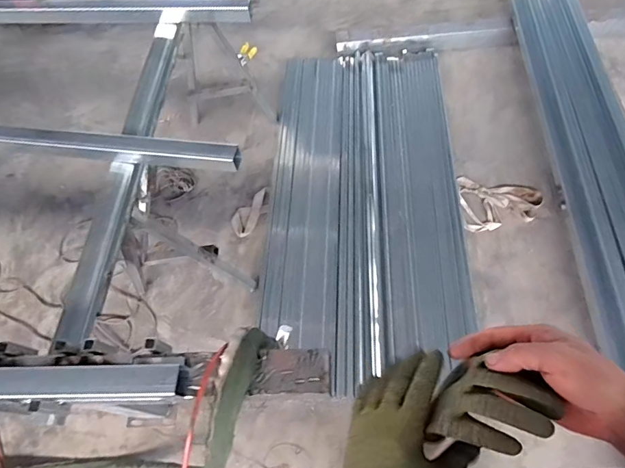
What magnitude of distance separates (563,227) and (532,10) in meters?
1.110

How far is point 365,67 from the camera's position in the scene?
2.101 metres

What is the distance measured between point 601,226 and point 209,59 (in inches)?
75.51

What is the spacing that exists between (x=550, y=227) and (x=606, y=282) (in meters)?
0.353

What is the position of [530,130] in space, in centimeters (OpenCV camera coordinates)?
(98.5, -46.9, 180.4)

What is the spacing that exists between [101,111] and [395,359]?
6.146 ft

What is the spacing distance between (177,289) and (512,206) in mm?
1419

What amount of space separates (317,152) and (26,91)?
161.0 centimetres

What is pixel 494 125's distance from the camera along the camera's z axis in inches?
73.71

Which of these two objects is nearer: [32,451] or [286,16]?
[32,451]

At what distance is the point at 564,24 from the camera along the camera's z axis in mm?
1826

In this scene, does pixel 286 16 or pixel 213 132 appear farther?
pixel 286 16

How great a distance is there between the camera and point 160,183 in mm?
1884

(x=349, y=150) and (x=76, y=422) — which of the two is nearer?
(x=76, y=422)

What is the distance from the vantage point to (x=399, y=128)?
192.2 centimetres

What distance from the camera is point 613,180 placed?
147.5 centimetres

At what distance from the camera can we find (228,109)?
2082mm

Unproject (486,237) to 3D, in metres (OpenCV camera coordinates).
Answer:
(0.712, 0.015, 1.644)

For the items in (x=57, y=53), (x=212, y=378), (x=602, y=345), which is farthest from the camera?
(x=57, y=53)

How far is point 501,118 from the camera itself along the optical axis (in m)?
1.901

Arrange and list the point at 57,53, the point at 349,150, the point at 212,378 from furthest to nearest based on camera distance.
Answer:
the point at 57,53 → the point at 349,150 → the point at 212,378

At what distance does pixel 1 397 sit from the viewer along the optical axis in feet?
2.516

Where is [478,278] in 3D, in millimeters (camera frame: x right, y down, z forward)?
(643, 170, 1562)
